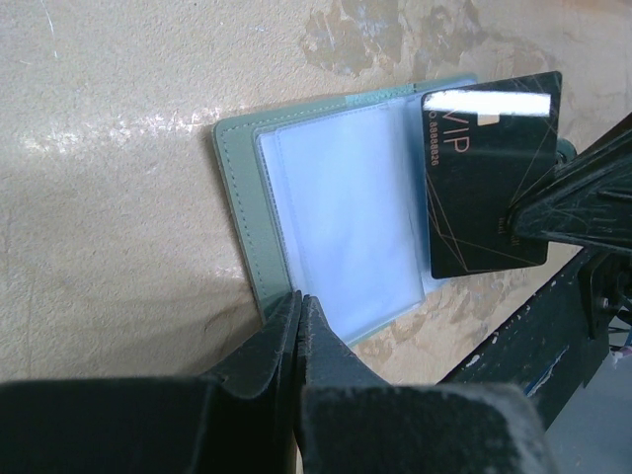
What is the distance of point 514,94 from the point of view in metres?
0.152

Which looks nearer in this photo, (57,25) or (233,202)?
(57,25)

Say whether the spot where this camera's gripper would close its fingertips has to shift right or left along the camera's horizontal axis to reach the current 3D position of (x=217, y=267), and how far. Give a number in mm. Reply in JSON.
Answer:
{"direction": "left", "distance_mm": 28}

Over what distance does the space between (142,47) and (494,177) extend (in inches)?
5.53

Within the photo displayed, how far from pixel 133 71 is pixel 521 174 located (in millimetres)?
151

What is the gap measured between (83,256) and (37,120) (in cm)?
3.7

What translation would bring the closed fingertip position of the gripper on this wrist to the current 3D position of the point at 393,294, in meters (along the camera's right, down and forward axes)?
(0.042, 0.002, 0.036)

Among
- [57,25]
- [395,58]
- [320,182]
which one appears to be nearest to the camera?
[57,25]

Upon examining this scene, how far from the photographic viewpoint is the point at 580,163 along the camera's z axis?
0.161 metres

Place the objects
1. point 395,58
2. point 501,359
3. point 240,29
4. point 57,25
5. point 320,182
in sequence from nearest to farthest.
point 57,25 < point 240,29 < point 320,182 < point 395,58 < point 501,359

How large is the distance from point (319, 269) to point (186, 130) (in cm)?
7.1

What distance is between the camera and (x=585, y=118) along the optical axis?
1.032ft

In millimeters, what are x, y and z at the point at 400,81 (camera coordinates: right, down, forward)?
(37, -74, 180)

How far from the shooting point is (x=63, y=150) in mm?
104

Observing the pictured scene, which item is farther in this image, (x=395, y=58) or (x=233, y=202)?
(x=395, y=58)

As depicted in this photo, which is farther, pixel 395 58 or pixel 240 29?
pixel 395 58

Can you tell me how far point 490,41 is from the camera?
221 mm

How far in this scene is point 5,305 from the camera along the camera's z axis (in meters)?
0.099

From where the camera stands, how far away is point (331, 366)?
3.20 inches

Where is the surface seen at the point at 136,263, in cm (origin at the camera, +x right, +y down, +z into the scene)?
(-5.7, 0.7, 11.7)

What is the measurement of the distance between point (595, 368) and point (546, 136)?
0.312 meters

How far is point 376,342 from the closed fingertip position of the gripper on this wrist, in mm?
56

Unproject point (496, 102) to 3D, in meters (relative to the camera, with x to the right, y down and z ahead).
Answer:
(0.070, -0.055, 0.153)

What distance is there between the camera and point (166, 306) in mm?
124

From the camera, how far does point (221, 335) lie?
0.136 meters

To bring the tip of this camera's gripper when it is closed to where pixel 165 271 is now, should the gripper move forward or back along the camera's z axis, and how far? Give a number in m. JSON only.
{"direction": "back", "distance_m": 0.026}

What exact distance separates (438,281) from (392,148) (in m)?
0.080
